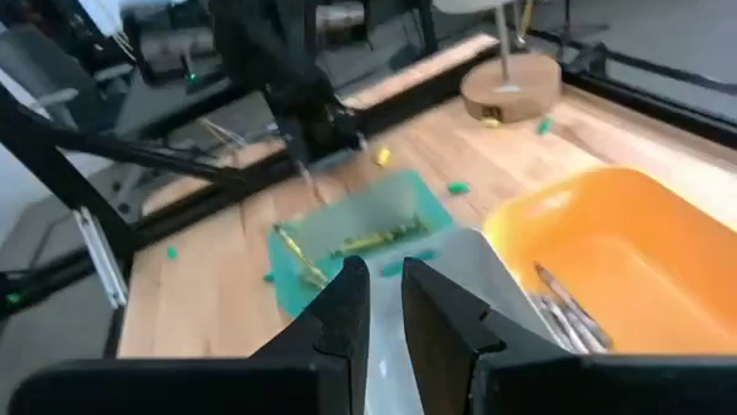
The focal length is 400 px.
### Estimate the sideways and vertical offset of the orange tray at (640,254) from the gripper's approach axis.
right: 247 mm; down: 109 mm

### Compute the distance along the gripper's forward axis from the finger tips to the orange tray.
about 221 mm

